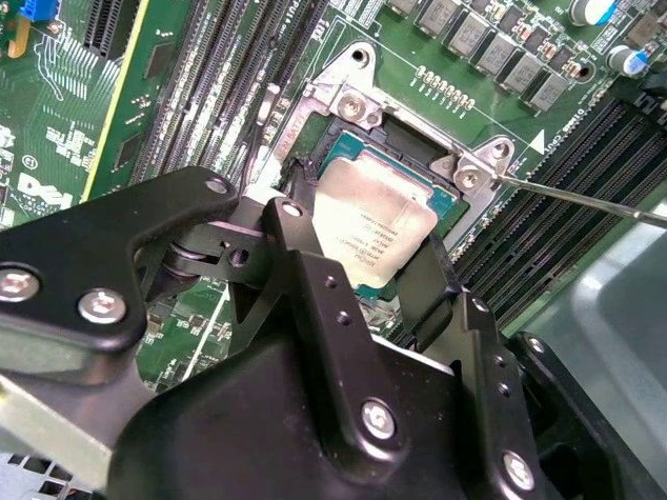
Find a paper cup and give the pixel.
I can't spot any paper cup.

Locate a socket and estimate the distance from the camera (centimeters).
(352, 102), 13 cm

